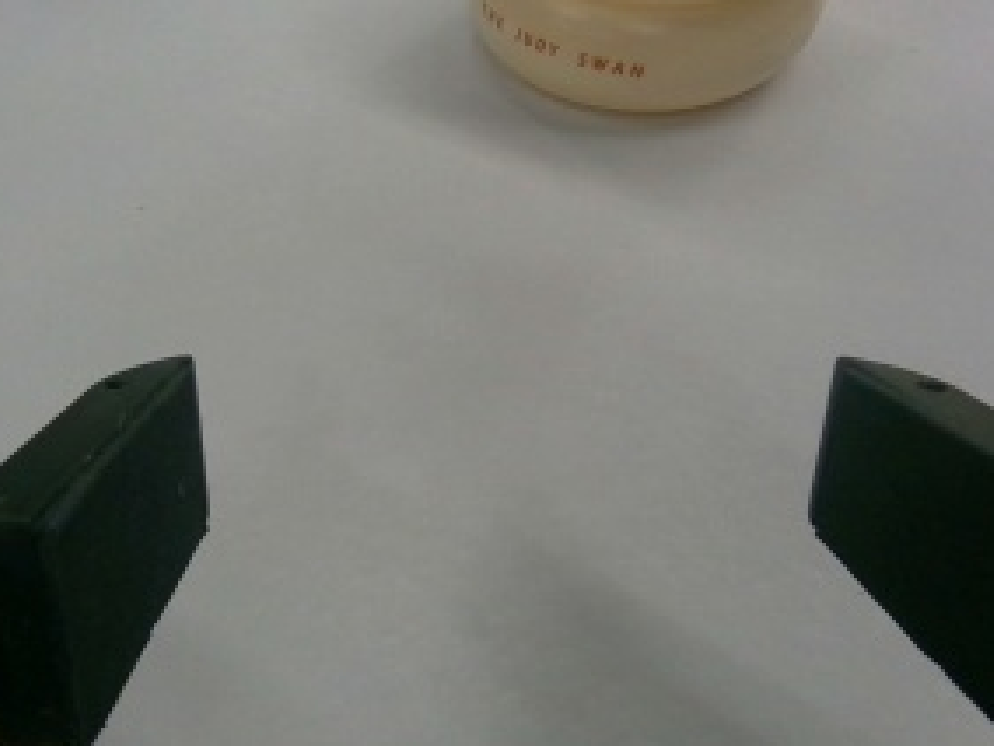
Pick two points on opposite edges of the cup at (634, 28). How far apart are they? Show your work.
Real size ≈ 8.9 cm
Endpoints: (481, 28), (810, 28)
Size in the image = 810 − 481 = 329 px
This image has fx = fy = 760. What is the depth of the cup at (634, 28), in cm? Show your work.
Depth = focal length × real size / size in the image = 760 × 8.9 / 329 = 20.6 cm
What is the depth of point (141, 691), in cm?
13.6
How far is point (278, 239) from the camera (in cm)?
19.8
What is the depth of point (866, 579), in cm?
8.9
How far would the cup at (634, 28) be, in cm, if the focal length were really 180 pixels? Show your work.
Depth = focal length × real size / size in the image = 180 × 8.9 / 329 = 4.9 cm
